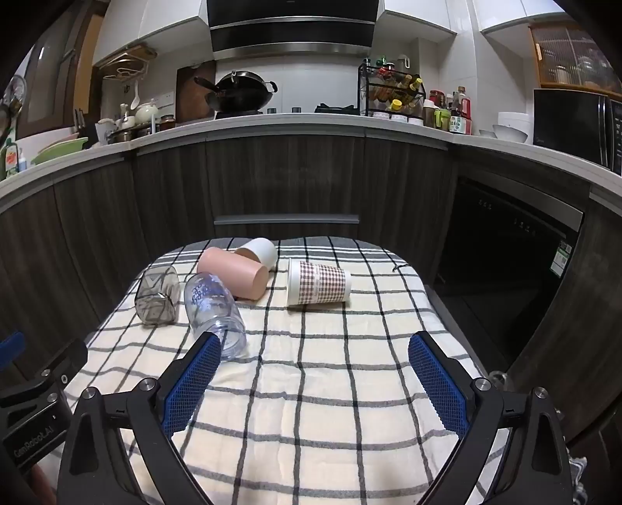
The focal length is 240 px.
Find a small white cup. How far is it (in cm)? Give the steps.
Position in the image: (261, 251)
Opposite edges: (246, 243), (276, 258)
Size in pixels = sqrt((276 - 246)^2 + (258 - 243)^2) = 34 px
Physical size: about 6.1 cm
Depth = focal length * physical size / size in pixels = 240 * 6.1 / 34 = 43.1 cm
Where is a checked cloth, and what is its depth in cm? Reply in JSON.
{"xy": [311, 389], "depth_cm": 23.8}
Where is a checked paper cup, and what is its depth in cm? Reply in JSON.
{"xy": [317, 288], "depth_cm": 33.7}
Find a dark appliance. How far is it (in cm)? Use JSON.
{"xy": [505, 272], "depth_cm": 56.2}
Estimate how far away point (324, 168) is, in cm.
81.4
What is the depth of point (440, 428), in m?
0.180
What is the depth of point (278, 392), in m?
0.231
